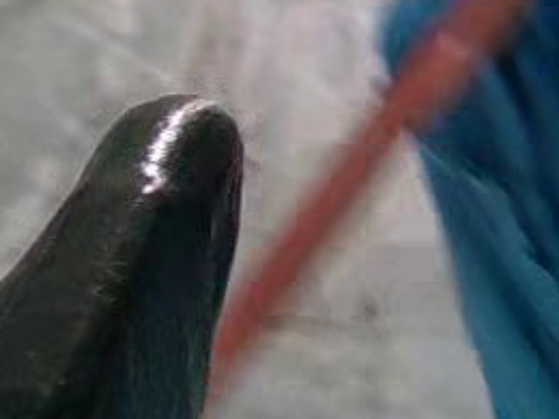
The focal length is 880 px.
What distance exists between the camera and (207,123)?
0.093 meters

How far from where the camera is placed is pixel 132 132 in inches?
3.51

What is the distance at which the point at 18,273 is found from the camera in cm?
7.3

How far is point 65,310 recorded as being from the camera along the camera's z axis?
6.7cm

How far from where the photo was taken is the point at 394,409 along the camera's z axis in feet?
3.061

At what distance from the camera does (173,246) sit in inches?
3.08

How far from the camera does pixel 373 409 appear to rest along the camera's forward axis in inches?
37.01

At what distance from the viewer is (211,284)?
0.094m

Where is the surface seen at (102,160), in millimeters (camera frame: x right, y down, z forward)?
(-16, -5, 85)

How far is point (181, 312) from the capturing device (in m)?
0.083
